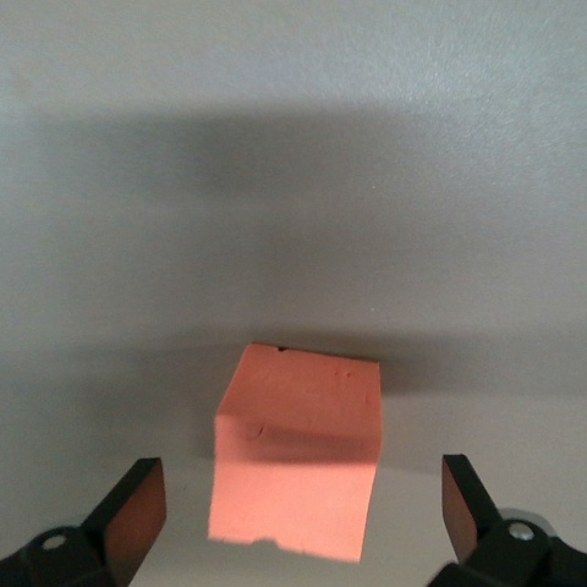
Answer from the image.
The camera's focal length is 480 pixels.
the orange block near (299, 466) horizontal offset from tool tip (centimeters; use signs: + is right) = -0.3
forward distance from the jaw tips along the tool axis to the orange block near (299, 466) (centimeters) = 1.1
